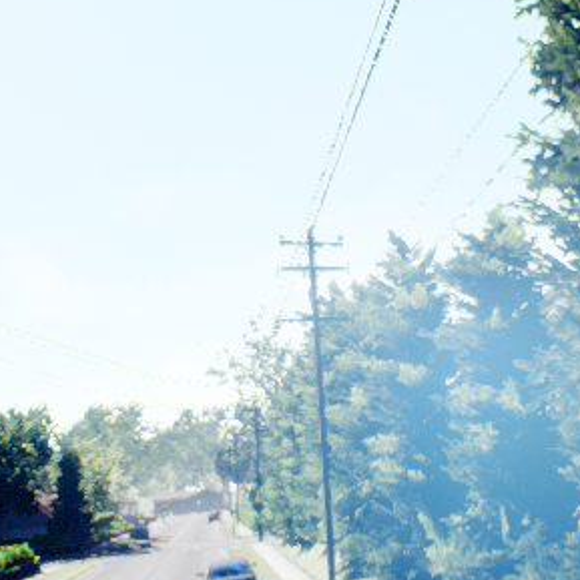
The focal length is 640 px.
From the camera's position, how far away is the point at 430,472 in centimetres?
1630

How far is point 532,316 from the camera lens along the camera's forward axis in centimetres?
1261

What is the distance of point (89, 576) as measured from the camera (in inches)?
1558

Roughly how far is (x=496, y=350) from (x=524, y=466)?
2.34 meters

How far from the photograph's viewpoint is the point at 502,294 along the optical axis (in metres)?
12.3

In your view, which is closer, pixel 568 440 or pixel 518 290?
pixel 568 440

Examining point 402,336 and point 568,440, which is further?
point 402,336

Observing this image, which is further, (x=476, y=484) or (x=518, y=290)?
(x=518, y=290)

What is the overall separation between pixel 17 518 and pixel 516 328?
231ft

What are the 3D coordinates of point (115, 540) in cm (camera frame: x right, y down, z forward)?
(-1887, 2849, 7555)

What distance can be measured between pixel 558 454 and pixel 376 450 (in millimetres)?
6832

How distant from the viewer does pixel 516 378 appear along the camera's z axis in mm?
11813

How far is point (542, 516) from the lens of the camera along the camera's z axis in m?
11.3

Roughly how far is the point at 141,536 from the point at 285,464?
141 ft

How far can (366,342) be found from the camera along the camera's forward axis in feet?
74.1

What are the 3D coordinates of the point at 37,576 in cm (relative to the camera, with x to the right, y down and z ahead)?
(-1508, 1782, 4203)

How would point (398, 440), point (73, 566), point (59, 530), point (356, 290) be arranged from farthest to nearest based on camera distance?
point (59, 530), point (73, 566), point (356, 290), point (398, 440)

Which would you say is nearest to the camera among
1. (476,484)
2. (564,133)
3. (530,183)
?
(564,133)

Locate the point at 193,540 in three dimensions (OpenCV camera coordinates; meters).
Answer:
(-8.60, 24.03, 62.51)

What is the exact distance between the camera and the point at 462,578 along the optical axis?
10.7m

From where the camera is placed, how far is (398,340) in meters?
17.3

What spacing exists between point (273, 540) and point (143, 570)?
44.8 ft

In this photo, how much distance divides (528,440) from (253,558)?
31.2m
